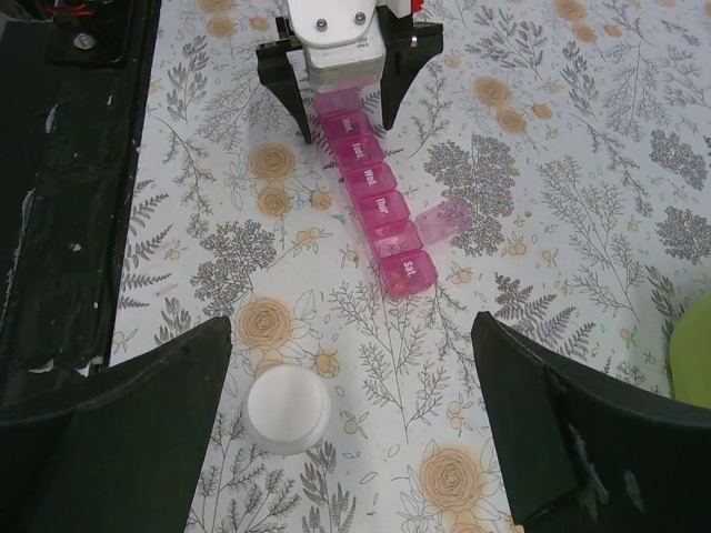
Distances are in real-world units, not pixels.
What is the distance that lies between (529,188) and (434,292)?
14.3cm

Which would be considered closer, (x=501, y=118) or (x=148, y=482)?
(x=148, y=482)

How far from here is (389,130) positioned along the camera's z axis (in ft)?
1.345

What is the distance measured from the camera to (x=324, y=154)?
391mm

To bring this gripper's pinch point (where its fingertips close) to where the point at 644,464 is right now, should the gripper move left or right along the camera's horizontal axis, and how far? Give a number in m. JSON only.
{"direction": "right", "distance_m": 0.042}

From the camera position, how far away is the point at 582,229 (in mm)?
389

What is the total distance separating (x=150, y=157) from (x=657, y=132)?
0.495m

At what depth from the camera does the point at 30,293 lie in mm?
318

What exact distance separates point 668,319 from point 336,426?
29.1cm

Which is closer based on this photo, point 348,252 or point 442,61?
point 348,252

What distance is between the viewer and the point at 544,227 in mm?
386

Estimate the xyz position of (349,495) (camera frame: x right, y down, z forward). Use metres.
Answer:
(-0.004, 0.149, 0.287)

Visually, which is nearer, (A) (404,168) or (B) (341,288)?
(B) (341,288)

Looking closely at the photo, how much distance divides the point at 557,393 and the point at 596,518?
0.87 inches

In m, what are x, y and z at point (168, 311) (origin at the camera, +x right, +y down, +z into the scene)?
(-0.139, 0.030, 0.322)

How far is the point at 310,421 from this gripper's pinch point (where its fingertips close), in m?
0.094

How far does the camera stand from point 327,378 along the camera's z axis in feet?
1.035

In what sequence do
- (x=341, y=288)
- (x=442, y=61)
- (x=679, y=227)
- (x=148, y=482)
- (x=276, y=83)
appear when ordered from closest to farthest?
(x=148, y=482), (x=276, y=83), (x=341, y=288), (x=679, y=227), (x=442, y=61)

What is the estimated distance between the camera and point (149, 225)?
0.347 meters

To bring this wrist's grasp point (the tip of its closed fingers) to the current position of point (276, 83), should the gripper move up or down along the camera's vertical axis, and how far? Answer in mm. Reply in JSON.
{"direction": "up", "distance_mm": 148}

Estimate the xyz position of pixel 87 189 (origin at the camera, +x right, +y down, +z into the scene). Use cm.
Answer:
(-22.2, -6.8, 35.7)

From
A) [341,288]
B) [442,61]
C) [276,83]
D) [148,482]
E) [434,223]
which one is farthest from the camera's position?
[442,61]

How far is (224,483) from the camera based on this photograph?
0.282 m

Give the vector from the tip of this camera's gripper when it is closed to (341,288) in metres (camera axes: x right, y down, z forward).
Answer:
(-0.010, -0.006, 0.194)

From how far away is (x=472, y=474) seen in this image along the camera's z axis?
0.300m

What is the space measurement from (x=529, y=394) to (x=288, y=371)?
151 millimetres

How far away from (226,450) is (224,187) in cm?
20.7
